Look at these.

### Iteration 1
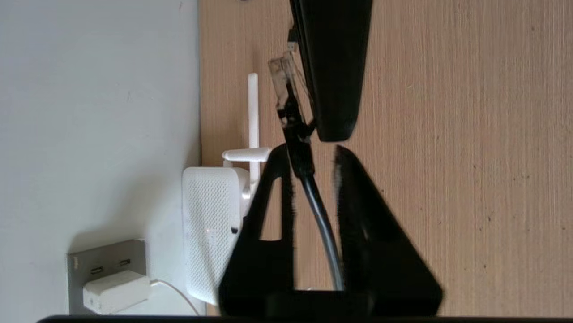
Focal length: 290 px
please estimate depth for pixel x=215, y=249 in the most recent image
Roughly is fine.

Around 42cm


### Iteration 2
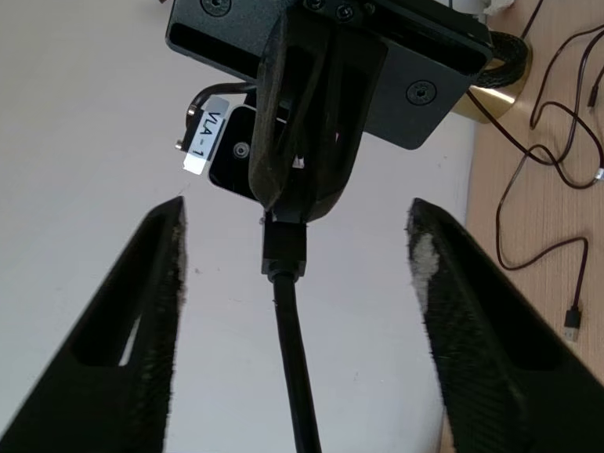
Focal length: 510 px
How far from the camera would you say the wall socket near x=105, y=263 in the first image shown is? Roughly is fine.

Around 36cm


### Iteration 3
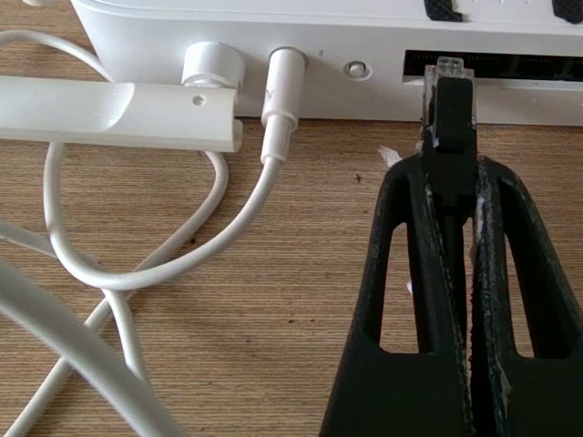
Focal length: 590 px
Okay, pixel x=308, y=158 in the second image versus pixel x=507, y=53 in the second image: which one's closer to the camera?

Pixel x=308, y=158 in the second image

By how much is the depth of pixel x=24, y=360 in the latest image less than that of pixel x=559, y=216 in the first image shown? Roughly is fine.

10cm


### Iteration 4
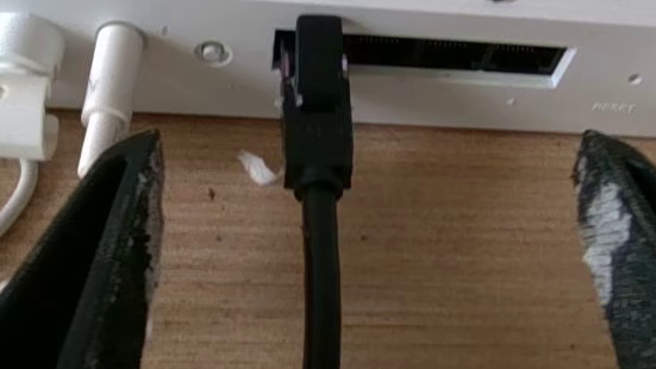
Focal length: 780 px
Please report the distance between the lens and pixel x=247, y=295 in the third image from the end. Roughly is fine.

Around 58cm

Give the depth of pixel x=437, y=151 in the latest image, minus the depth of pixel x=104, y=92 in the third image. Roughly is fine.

3cm

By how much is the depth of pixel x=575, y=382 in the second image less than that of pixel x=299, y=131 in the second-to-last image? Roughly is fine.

8cm

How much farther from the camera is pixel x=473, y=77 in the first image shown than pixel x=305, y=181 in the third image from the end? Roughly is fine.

13cm

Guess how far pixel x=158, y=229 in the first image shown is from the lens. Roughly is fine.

Around 43cm

